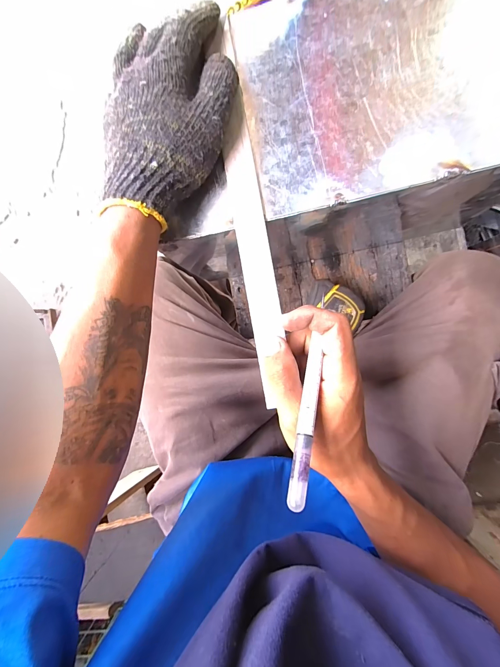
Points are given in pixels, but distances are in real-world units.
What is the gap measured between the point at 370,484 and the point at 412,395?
0.512 feet

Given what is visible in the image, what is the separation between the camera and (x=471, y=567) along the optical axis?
0.830 feet

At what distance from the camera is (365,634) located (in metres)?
0.168

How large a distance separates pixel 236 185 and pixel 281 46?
122 mm

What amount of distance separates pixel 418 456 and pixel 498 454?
0.505 meters

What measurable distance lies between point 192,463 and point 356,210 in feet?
1.318

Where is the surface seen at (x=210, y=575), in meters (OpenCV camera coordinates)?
(-0.030, 0.180, 0.222)

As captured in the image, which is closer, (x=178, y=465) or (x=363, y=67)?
(x=363, y=67)

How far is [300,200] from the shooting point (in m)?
0.248

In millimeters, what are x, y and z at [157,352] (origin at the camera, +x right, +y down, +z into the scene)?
(-113, 23, 364)

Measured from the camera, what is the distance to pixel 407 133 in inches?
9.23

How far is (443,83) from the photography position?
0.229 m

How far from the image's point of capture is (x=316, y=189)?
9.68 inches

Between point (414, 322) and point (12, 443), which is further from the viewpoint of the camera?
point (12, 443)

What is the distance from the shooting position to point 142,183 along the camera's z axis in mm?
213

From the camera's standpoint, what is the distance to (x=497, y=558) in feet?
1.708

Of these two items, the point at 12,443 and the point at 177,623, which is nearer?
the point at 177,623

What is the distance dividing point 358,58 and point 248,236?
0.165 m

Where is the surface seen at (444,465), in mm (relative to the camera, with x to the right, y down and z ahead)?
(218, 148, 335)

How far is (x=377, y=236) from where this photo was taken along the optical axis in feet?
1.353

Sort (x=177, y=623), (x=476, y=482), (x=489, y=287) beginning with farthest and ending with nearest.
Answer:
(x=476, y=482) → (x=489, y=287) → (x=177, y=623)

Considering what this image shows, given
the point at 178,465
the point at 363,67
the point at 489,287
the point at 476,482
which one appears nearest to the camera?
the point at 363,67

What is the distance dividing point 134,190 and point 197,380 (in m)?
0.226
